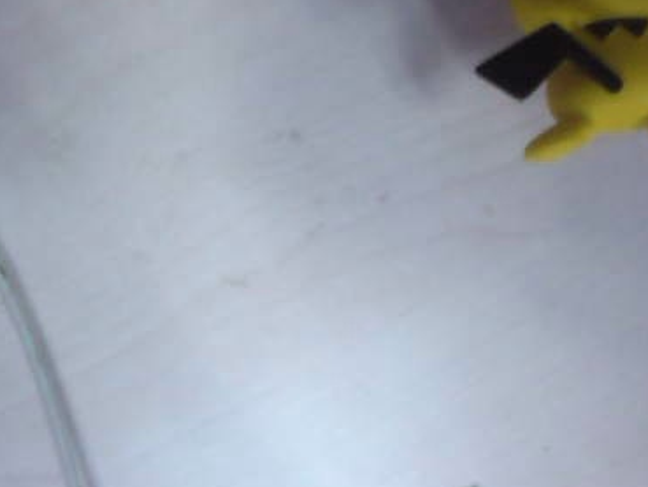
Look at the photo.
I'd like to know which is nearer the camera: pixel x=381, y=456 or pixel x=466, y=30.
pixel x=466, y=30
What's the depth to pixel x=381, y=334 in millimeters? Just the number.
209
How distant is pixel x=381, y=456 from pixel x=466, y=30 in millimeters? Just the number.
116
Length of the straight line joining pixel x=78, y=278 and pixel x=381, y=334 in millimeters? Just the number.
82
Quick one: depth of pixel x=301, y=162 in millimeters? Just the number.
193
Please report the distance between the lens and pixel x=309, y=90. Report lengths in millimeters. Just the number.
186
